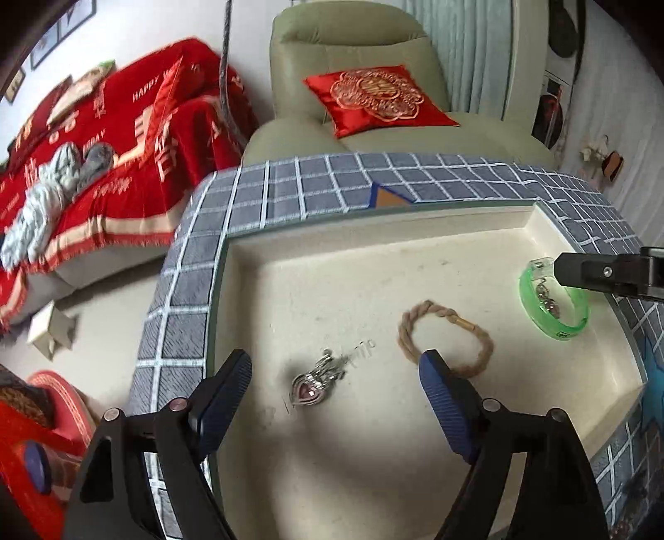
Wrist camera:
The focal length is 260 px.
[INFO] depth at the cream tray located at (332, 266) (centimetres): 18.8
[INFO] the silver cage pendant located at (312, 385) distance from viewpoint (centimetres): 13.0
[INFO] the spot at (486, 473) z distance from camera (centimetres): 4.3
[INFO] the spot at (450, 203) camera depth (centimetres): 18.7
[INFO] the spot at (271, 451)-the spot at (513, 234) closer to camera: spot at (271, 451)
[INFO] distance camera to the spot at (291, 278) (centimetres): 18.3
